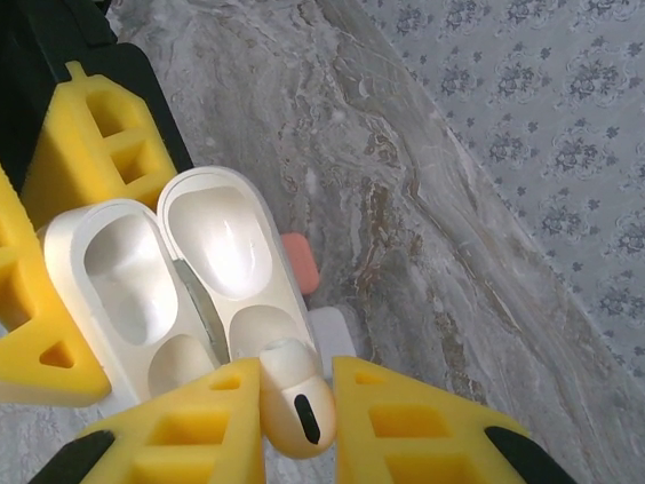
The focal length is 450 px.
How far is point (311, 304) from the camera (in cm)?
41.6
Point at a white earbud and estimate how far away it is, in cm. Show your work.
Location: (297, 402)
Opposite edges: (296, 340), (298, 457)
Apparent size = sqrt((298 - 296)^2 + (457 - 340)^2) = 117 px
Real size: about 2.2 cm
Distance = focal length * real size / apparent size = 450 * 2.2 / 117 = 8.5 cm
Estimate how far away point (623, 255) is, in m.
0.513
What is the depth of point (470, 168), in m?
0.596
